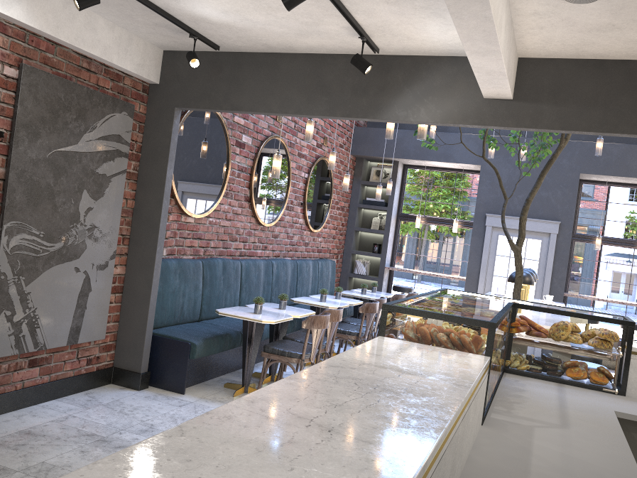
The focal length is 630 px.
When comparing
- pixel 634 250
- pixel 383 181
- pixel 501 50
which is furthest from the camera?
pixel 383 181

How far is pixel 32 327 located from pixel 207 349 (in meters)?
1.61

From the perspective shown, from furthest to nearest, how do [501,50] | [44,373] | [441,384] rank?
[44,373] → [501,50] → [441,384]

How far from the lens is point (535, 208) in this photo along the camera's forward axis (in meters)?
10.1

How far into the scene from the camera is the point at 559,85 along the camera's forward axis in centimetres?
440

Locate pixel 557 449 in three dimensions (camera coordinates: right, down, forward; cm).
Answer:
(96, 85, 257)

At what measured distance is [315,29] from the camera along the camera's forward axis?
14.5 ft

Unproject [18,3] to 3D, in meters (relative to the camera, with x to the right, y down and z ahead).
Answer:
(-1.95, -1.53, 4.02)

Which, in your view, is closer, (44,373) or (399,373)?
(399,373)

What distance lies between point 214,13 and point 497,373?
300 centimetres

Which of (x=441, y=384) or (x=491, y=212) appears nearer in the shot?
(x=441, y=384)

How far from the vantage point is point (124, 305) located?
558cm

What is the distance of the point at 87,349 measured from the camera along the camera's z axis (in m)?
5.25

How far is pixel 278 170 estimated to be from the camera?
5.77 meters

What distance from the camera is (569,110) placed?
4.38m

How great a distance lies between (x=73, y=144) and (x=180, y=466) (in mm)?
4111

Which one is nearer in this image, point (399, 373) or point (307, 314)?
point (399, 373)

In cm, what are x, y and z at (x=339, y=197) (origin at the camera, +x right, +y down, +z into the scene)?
(37, -71, 1090)

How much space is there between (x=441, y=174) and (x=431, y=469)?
404 inches

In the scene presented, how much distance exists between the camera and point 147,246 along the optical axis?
18.1 feet

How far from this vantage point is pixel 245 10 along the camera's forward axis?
4205mm

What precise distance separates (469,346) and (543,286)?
25.4 feet

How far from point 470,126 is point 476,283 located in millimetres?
6070
